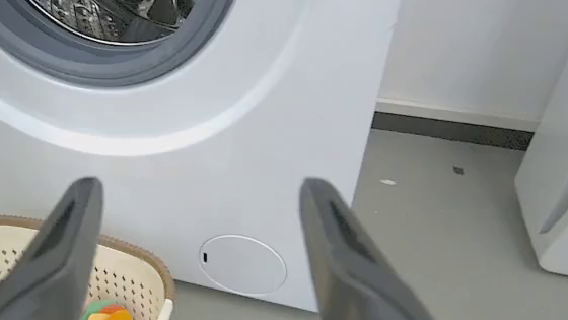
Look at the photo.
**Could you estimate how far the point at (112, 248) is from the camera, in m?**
Its depth is about 0.563 m.

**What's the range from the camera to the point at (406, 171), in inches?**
Depth: 38.9 in.

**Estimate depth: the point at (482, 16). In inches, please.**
Close to 35.9 in.

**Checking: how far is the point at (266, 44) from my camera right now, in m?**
It's roughly 0.473 m from the lens.

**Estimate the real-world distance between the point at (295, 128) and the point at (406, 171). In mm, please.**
I'd say 532 mm.

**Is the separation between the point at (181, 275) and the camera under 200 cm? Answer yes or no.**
yes

